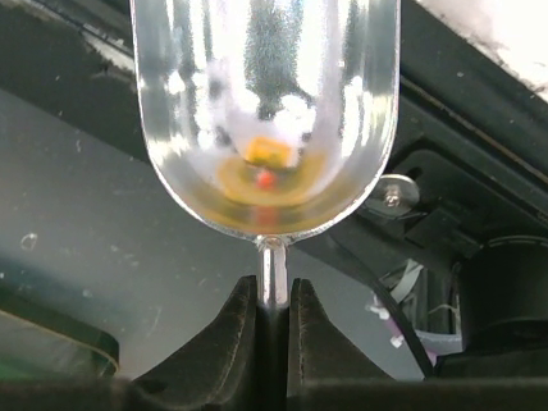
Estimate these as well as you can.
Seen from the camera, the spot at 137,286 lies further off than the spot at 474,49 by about 179 millimeters.
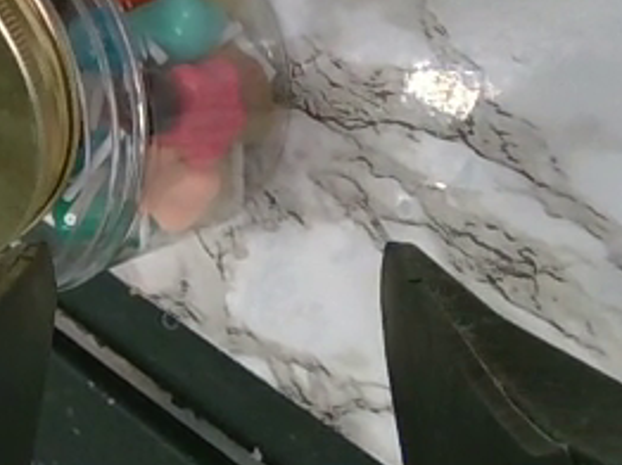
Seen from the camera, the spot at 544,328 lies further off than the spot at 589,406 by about 118 millimeters.
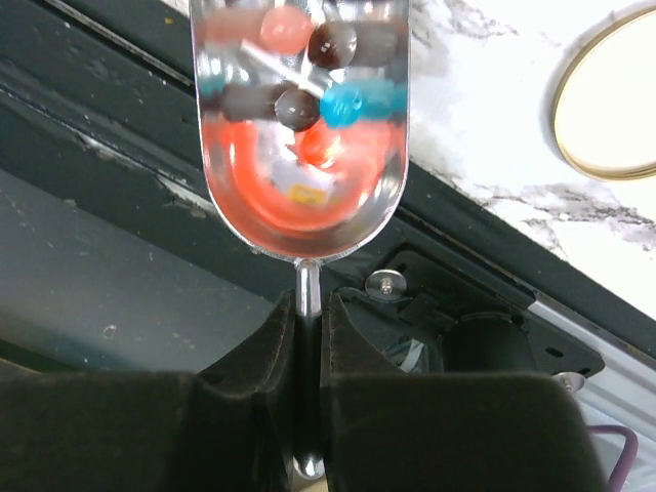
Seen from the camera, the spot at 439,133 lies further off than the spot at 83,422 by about 196 millimeters.
